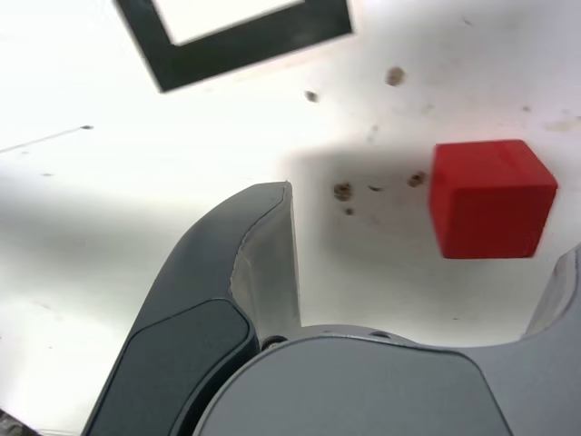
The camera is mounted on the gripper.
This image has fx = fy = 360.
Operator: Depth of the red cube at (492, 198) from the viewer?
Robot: The estimated depth of the red cube at (492, 198) from the camera is 14 centimetres.
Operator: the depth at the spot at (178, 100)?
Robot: Along the camera's viewing axis, the spot at (178, 100) is 18 centimetres out.
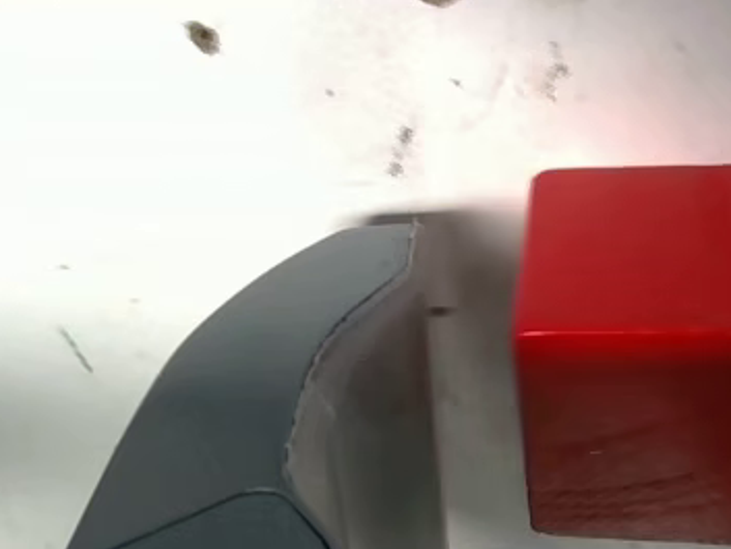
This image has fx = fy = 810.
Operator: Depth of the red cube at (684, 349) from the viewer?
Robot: The estimated depth of the red cube at (684, 349) from the camera is 9 centimetres.
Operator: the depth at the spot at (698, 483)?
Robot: Along the camera's viewing axis, the spot at (698, 483) is 10 centimetres out.
